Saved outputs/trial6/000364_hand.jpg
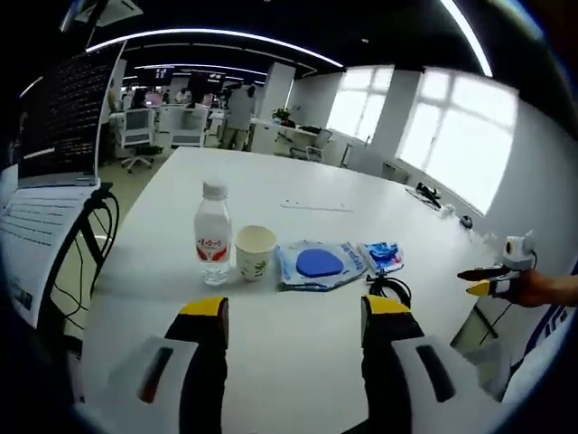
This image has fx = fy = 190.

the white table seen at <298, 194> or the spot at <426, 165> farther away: the spot at <426, 165>
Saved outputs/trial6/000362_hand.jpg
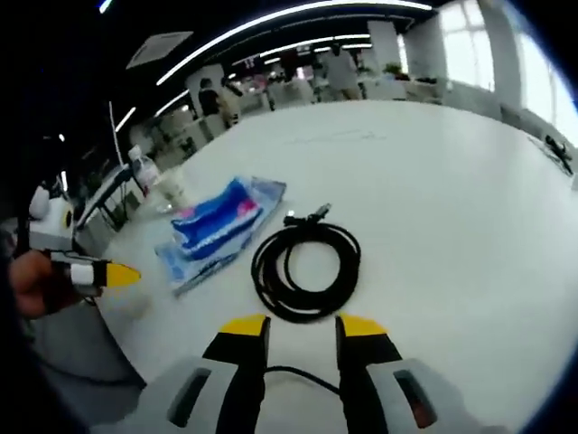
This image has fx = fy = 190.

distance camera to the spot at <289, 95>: 216.6 cm
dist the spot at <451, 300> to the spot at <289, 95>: 274.5 cm
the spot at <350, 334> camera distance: 8.0 cm
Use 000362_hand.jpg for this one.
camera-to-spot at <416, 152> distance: 31.8 cm
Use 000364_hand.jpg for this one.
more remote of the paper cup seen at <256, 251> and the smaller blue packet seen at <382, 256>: the smaller blue packet
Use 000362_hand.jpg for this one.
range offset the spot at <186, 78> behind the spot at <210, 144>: 205.2 cm
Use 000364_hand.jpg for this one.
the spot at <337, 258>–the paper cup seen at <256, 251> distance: 21.2 cm
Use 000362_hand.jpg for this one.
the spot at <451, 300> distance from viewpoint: 12.6 cm
